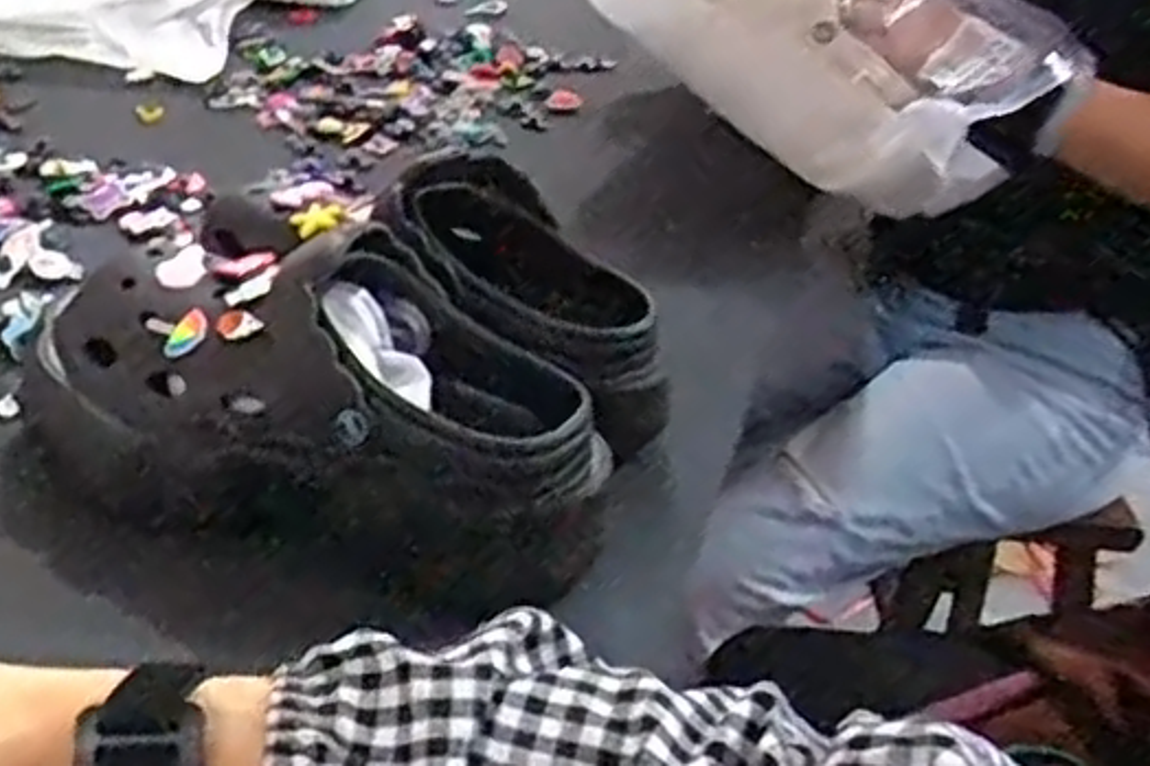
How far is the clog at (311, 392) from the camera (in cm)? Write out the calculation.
Endpoints: (21, 385), (591, 400)
Physical size ≈ 25.2 cm
Size in pixels = √((591 - 21)² + (400 - 385)²) = 570 px
Focal length ≈ 1230 px
Depth = focal length · physical size / size in pixels = 1230 · 25.2 / 570 = 54.4 cm
